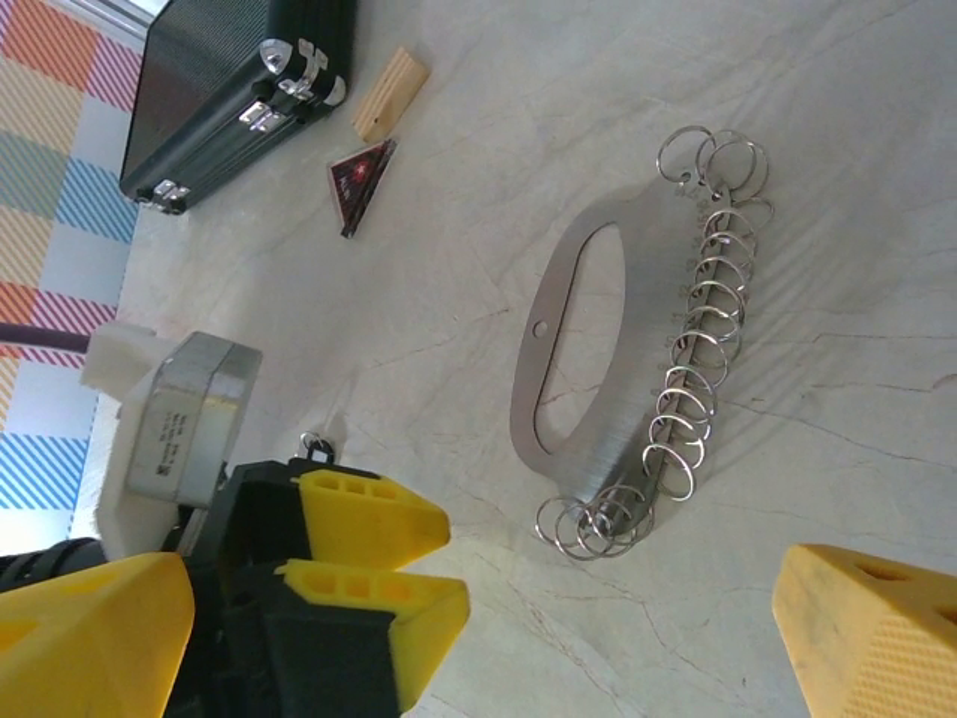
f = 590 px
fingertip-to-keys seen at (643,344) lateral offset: 6.7cm right
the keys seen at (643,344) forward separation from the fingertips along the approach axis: 14.8cm
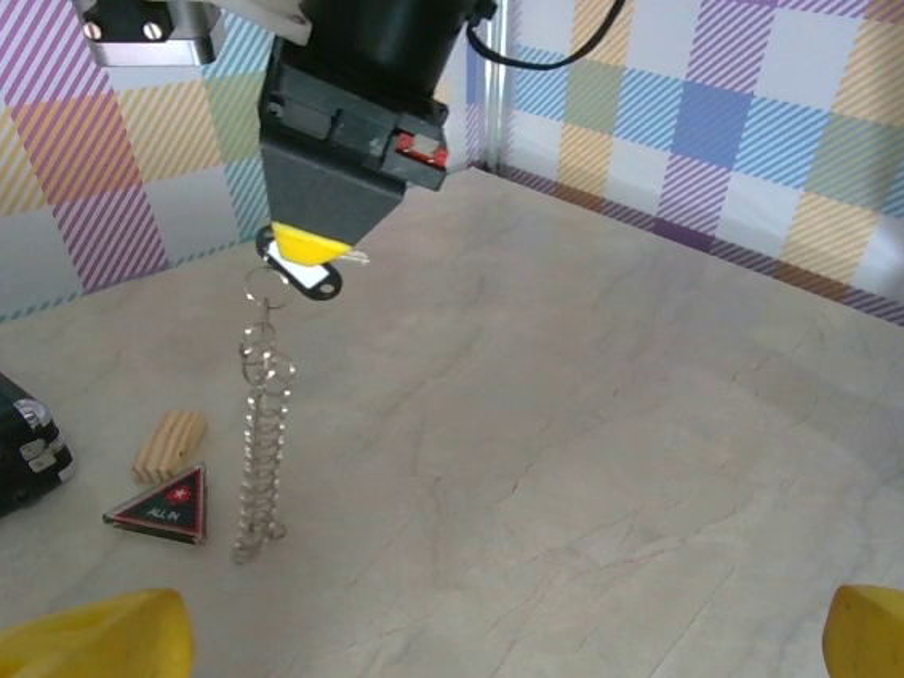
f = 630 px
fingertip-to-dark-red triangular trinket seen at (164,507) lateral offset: 21.7cm left
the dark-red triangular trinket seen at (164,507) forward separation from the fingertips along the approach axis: 25.8cm
